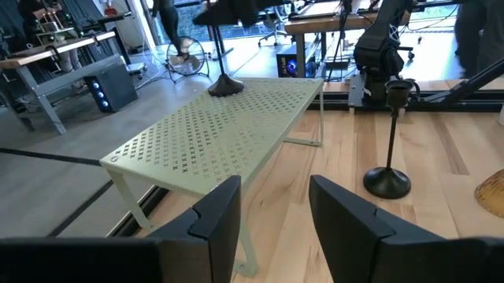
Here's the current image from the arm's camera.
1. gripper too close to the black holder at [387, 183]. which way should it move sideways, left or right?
Left
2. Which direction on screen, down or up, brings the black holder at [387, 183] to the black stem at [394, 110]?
Up
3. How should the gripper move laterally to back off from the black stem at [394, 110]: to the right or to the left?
Left
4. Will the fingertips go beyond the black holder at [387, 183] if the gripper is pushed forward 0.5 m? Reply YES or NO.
YES
